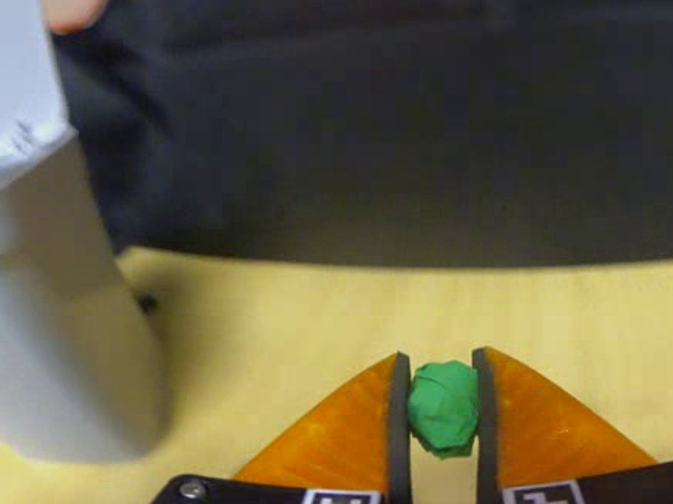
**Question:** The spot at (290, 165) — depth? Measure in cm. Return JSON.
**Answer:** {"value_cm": 51.5}

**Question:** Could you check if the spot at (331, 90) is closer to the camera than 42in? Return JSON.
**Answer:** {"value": true}

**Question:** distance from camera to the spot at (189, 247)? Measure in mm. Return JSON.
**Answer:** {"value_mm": 669}

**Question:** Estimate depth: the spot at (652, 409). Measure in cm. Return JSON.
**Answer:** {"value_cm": 32.1}

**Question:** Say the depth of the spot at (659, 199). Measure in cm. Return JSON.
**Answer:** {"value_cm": 42.7}

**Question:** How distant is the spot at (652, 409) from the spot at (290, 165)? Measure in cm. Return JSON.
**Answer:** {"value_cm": 43.5}

